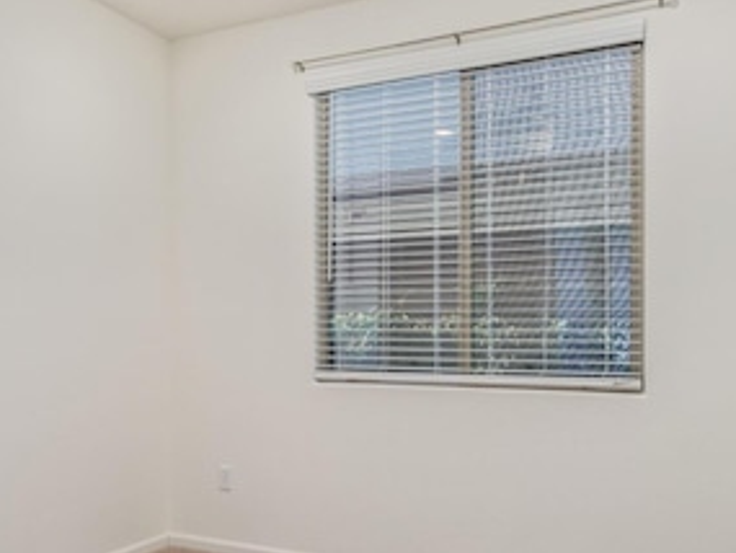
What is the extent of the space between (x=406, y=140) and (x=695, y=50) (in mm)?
1185

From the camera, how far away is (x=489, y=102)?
134 inches

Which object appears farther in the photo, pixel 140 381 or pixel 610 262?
pixel 140 381

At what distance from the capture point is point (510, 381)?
3.24 m

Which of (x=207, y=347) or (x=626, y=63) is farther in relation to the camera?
(x=207, y=347)

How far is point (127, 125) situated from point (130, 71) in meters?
0.27

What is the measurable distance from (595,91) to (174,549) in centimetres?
287

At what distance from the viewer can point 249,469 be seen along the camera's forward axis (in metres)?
3.70

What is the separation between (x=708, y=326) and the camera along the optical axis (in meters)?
2.95

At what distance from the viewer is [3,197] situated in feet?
9.91

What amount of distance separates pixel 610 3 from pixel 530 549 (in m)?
2.18

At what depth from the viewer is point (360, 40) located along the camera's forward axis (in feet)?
11.9

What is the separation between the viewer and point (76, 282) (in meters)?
3.36

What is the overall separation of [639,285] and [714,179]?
0.46m

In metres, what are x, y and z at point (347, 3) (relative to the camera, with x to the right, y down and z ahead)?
(-0.11, -1.25, 3.65)

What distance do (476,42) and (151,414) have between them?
2.31m

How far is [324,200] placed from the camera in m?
3.68

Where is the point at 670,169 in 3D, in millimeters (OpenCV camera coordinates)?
(1121, -393, 3037)

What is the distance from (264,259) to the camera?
3743 mm

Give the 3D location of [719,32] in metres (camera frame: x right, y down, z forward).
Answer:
(1.27, -0.88, 3.00)
